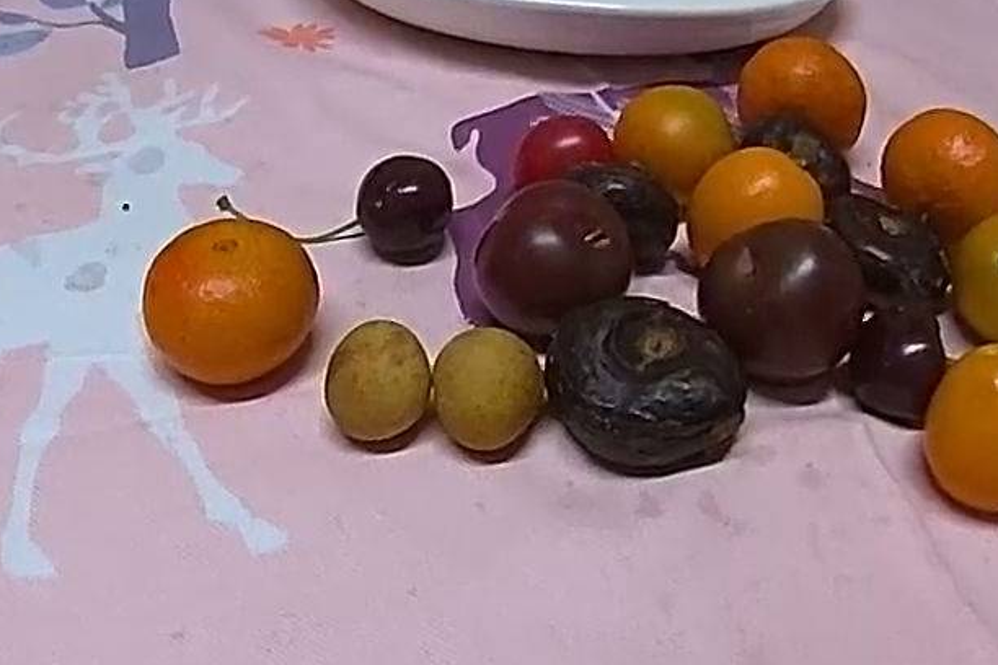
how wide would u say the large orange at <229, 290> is 4.2 cm.
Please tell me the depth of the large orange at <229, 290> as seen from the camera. 22.9 cm.
